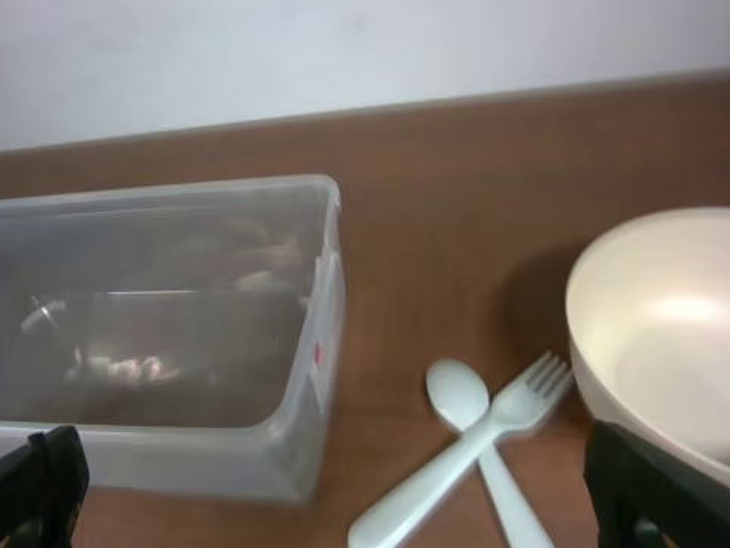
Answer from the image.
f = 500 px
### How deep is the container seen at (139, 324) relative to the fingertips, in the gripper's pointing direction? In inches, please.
10.8

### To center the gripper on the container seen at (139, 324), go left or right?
left

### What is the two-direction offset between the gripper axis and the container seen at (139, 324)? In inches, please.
6.0 left / 5.3 down

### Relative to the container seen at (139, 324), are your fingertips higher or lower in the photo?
lower

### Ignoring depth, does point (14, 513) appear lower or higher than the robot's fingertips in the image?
lower

